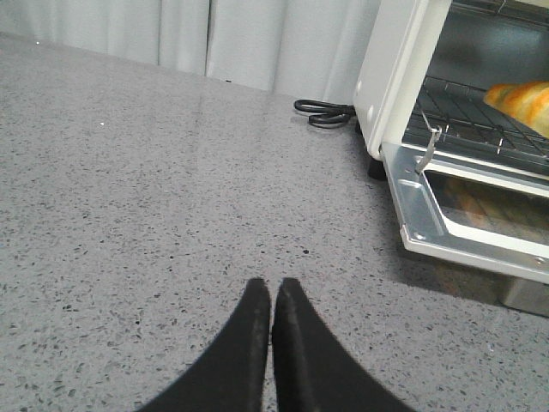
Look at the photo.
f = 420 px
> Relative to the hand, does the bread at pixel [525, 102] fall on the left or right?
Right
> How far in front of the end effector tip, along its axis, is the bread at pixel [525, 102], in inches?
11.2 inches
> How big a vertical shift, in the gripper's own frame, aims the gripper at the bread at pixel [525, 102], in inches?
Up by 0.4 inches
